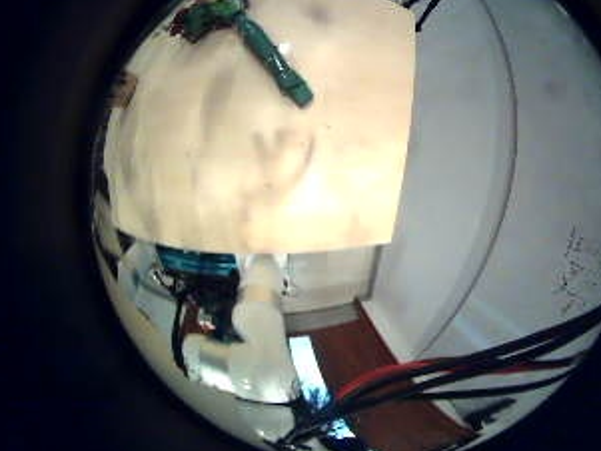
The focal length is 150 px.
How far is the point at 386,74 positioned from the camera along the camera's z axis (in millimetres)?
192

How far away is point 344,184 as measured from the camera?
12.16 inches

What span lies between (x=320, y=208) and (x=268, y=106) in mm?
234

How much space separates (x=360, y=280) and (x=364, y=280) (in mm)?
51

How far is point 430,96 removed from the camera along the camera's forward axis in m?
0.406

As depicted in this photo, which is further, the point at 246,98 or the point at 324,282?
the point at 324,282

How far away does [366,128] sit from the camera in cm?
25.5

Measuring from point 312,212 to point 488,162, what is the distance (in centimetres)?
71.9

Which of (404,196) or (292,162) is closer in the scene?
(292,162)

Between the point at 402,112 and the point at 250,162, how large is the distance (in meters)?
0.366

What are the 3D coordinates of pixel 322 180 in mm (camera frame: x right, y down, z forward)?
(43, -93, 304)

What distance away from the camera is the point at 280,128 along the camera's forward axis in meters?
0.259

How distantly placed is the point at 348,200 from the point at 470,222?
617mm

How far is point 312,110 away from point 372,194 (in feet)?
0.762

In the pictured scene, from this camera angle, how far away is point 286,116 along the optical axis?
0.817 ft

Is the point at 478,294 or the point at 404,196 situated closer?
the point at 478,294

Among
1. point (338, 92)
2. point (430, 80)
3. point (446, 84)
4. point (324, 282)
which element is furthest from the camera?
point (324, 282)

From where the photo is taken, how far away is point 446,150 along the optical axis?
0.425m

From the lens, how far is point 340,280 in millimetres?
1457

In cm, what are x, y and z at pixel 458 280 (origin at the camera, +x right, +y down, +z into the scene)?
(72.9, 34.0, 46.2)

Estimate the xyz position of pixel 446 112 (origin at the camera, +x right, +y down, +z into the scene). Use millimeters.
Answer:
(676, -551, 350)

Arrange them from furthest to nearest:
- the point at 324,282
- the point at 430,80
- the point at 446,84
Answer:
the point at 324,282, the point at 430,80, the point at 446,84

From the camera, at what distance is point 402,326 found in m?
0.958
